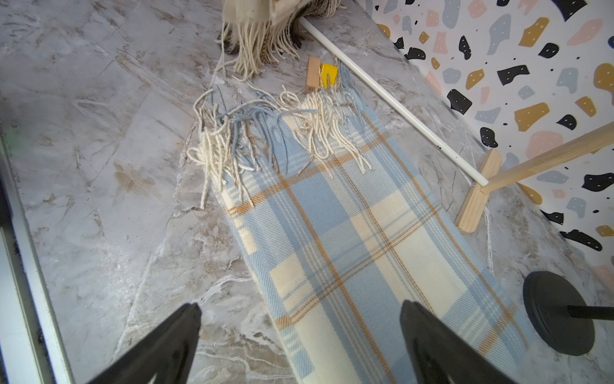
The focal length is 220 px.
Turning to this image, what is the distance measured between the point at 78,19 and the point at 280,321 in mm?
545

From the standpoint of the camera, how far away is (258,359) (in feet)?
0.799

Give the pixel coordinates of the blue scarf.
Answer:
(349, 248)

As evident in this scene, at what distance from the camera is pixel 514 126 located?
0.441m

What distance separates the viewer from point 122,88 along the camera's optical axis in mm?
329

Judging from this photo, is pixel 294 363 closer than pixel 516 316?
Yes

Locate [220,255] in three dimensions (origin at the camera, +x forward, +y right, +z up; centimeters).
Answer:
(27.4, -10.4, -7.7)

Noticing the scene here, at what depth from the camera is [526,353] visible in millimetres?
309

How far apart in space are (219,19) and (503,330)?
0.683 meters

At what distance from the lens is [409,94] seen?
475 millimetres

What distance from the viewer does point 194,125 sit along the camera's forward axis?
1.089 ft

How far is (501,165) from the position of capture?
17.53 inches

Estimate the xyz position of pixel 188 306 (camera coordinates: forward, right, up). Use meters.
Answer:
(0.089, -0.047, -0.045)

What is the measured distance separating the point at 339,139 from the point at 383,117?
13.6cm

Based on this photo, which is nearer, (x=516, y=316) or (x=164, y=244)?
(x=164, y=244)

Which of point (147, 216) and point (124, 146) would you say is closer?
point (147, 216)

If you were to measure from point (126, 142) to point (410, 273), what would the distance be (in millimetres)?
434

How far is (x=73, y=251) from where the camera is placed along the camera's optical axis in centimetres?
24.2
